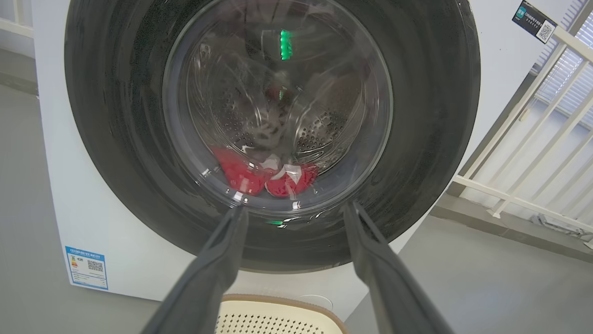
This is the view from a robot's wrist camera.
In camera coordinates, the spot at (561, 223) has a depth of 140.7 centimeters.
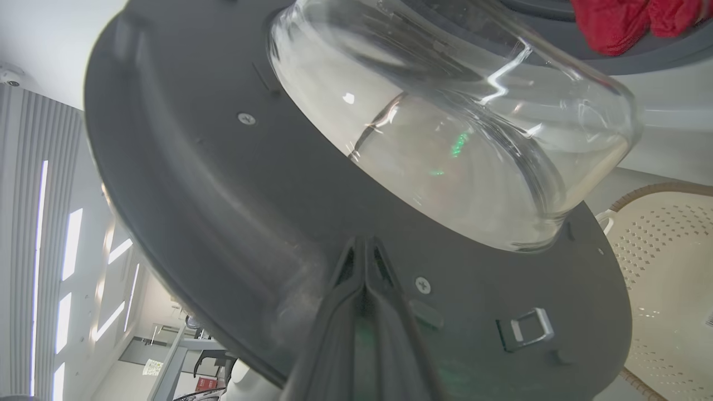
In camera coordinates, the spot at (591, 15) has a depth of 24.7 centimeters.
